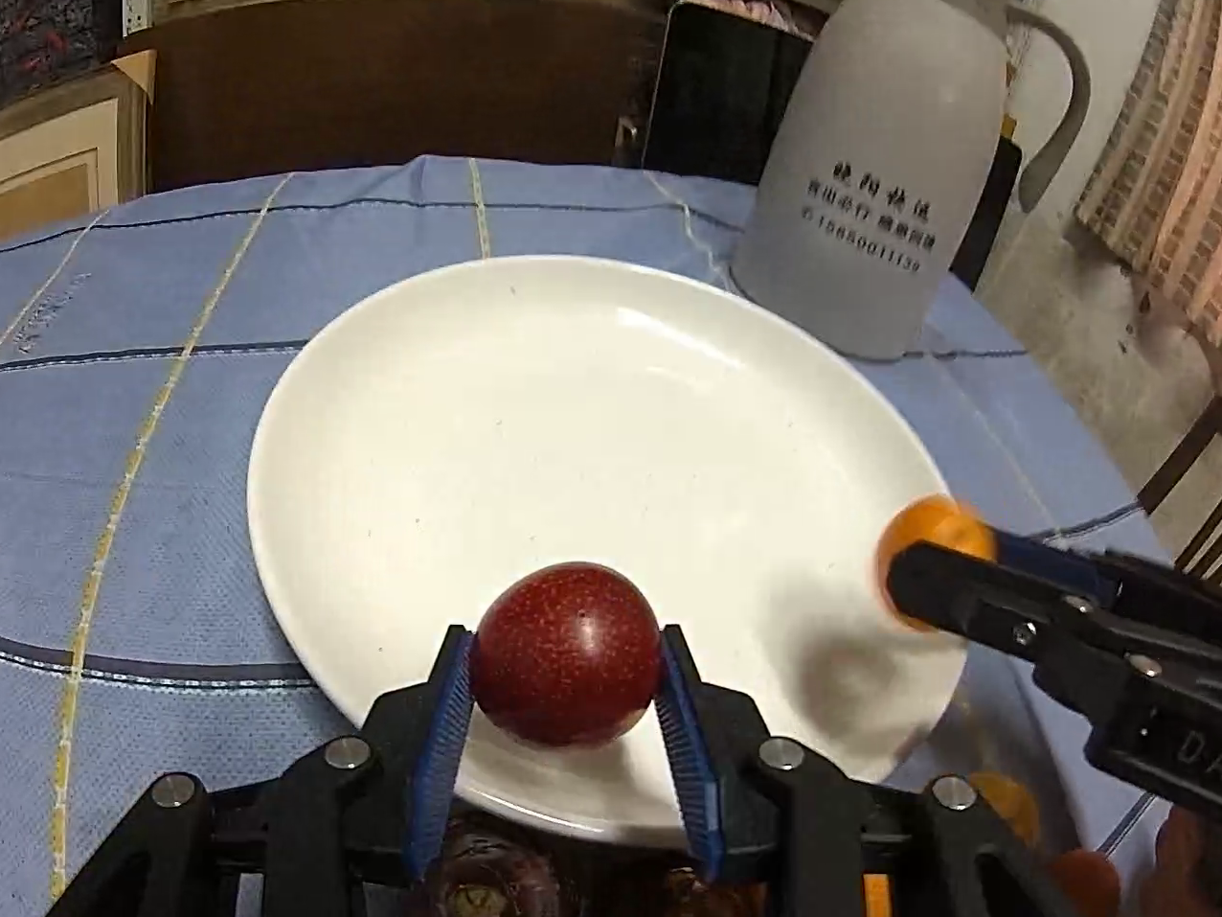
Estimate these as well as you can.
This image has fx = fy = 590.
Switching this landscape shot to portrait by rotating it 90 degrees to the right, is the orange located at (935, 517) above or below the red speckled fruit located at (568, 647)? -> below
Which way, rightward or leftward in the camera's view, must the orange located at (935, 517) be slid to knock into the red speckled fruit located at (568, 647)? -> leftward
